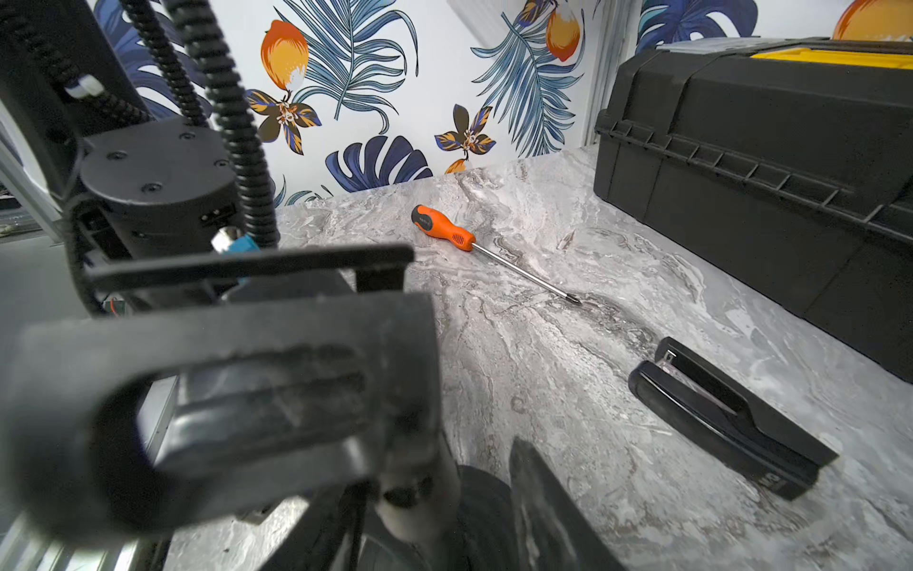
> what's the side-to-side gap from the fingers to the black stapler @ 695,397
[inches] Leave out the unit. Count left as positive.
-6.8
> Along the approach axis only, how far from the fingertips to the black stapler @ 695,397? [inches] Leave out the unit.
4.0
